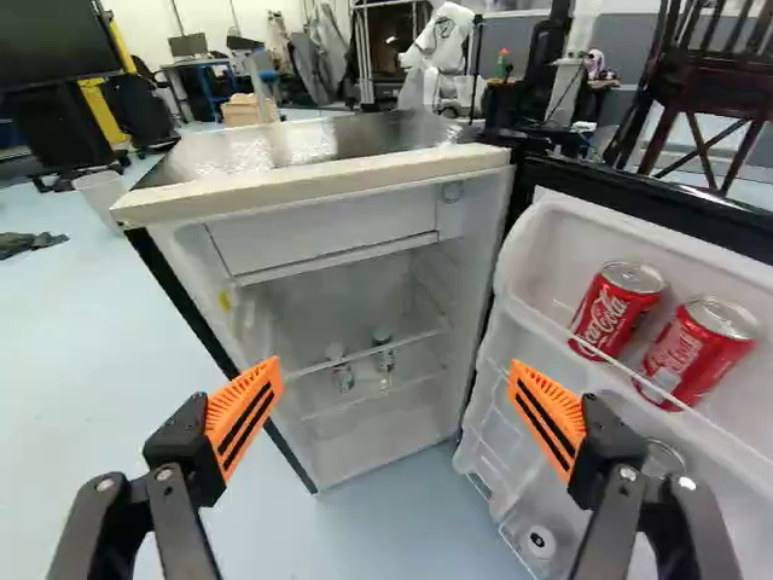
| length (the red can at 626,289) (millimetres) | 91 |
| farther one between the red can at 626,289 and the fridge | fridge |
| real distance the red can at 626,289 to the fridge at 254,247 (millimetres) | 408 |
